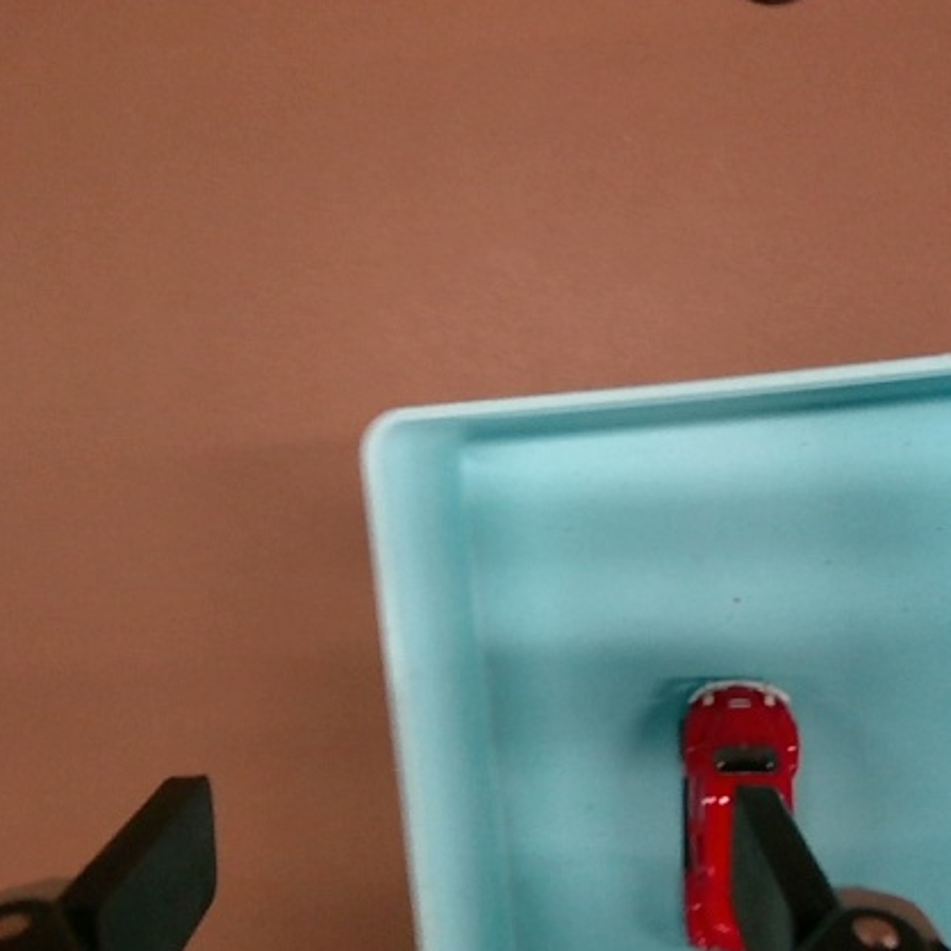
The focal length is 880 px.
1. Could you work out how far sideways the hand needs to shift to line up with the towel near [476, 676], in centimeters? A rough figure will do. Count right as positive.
Can't see any towel
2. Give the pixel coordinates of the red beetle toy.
[722, 754]
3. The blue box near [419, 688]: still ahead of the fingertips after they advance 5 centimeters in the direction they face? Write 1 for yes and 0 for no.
1
